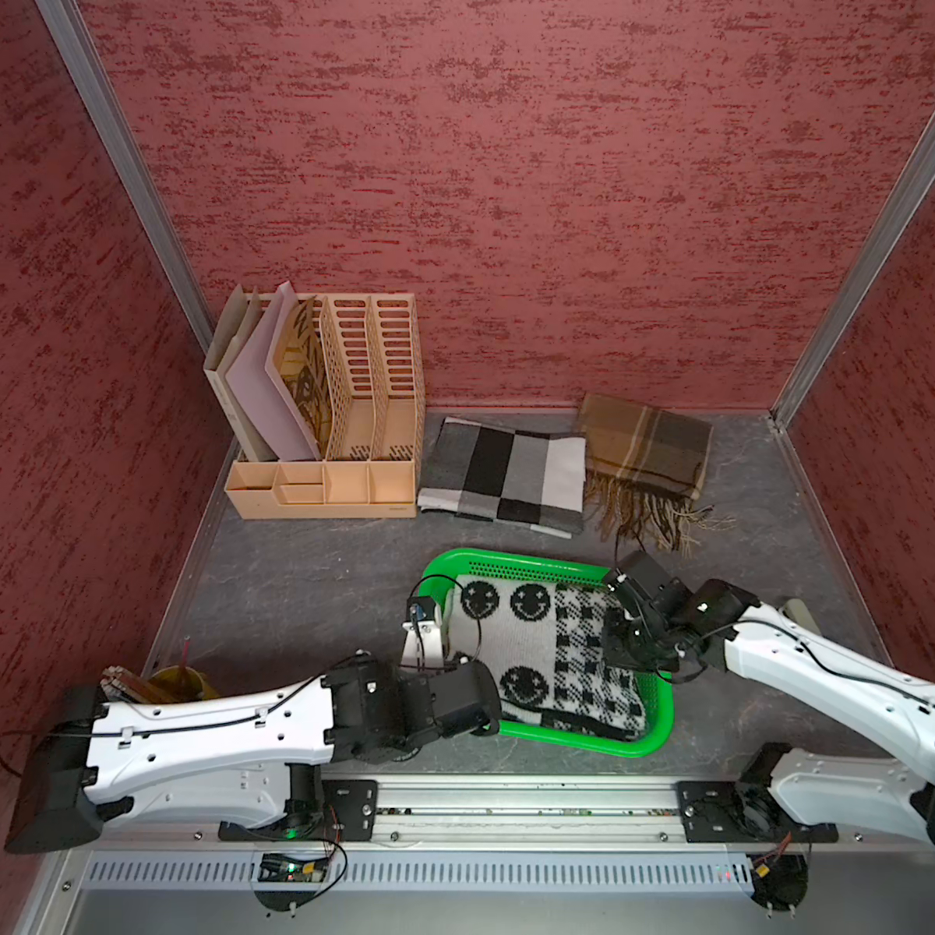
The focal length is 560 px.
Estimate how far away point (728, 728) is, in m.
0.830
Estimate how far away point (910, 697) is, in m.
0.454
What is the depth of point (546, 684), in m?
0.778
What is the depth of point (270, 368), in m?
0.888
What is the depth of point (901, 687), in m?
0.462
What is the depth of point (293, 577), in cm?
97.6
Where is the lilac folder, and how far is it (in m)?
(273, 419), 1.004 m
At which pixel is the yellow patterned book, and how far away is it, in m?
(300, 368), 1.011 m
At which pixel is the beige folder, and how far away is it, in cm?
(252, 447), 99.3 cm
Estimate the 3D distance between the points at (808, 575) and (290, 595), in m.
0.900
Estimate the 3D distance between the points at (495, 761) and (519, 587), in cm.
24.8
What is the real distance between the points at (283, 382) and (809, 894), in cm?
102.3
